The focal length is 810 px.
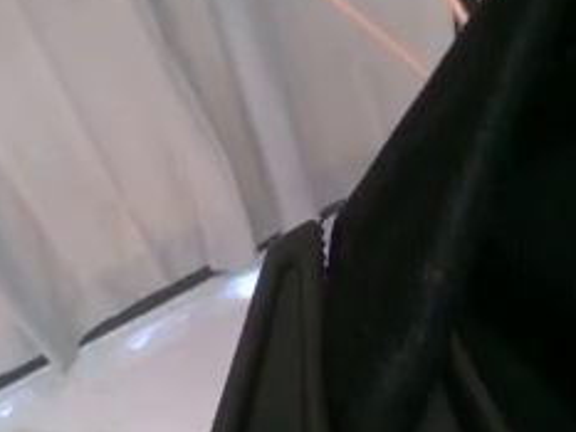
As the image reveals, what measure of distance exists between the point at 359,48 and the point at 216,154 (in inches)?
13.57

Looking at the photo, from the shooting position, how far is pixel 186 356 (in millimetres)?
1545

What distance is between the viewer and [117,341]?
160.6 cm

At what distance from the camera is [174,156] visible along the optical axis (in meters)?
1.53

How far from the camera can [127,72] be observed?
1.40m

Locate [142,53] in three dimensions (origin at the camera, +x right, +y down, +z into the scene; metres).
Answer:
(-0.248, -0.275, 1.386)

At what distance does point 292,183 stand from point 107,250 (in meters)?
0.39

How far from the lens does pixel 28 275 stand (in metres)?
1.49

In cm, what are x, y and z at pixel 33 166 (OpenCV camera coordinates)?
(-44.7, -8.5, 141.3)

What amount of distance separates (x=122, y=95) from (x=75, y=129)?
0.10m

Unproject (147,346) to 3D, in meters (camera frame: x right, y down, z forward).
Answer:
(-0.279, 0.263, 1.584)

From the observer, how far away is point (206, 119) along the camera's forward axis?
1474mm

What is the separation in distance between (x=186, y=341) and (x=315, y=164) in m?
0.45

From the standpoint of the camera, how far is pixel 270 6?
1420 mm

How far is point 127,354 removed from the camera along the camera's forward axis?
1584 millimetres

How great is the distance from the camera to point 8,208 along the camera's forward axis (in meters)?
1.43
